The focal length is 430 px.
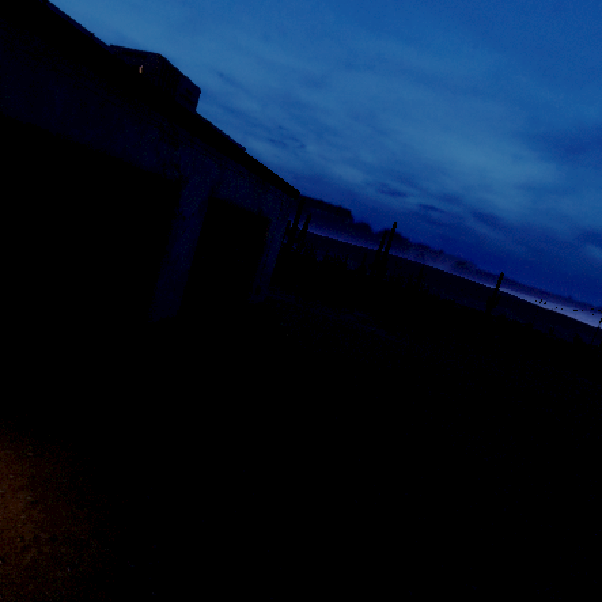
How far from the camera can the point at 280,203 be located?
11.6m

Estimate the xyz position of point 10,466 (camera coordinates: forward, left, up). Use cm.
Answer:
(418, 287, -161)

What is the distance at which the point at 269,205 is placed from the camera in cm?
1091

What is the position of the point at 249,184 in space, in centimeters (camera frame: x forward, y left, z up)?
(934, 117, 257)

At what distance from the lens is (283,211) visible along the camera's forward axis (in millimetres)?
12042

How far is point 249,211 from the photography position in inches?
386

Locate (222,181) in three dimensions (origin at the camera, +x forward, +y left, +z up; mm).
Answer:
(8137, 1540, 2298)

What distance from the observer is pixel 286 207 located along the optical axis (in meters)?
12.1

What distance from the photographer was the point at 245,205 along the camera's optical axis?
9.51m

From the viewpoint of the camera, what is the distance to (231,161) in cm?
823

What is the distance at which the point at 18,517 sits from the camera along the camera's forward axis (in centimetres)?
360

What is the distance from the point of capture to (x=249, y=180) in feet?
30.2
